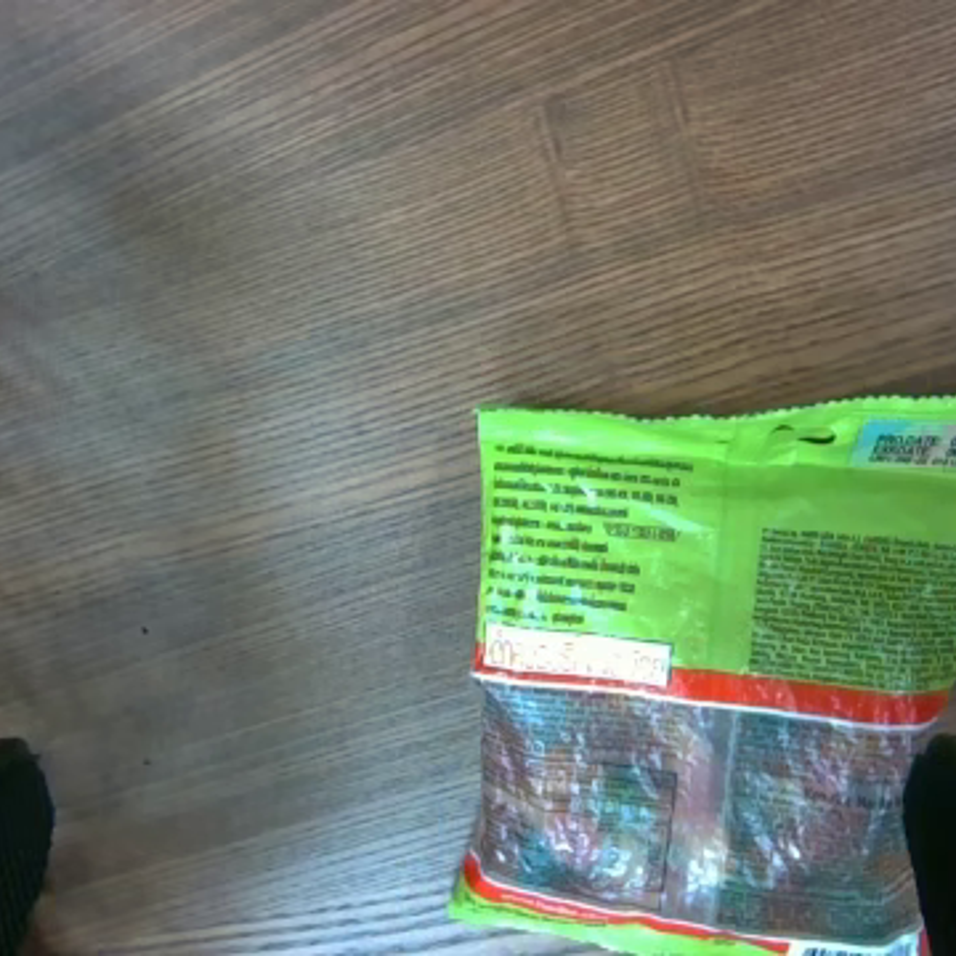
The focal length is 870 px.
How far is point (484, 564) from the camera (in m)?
0.23
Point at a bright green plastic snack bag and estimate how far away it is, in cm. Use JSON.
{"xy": [742, 561], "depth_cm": 22.1}
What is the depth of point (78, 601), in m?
0.28
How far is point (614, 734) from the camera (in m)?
0.23
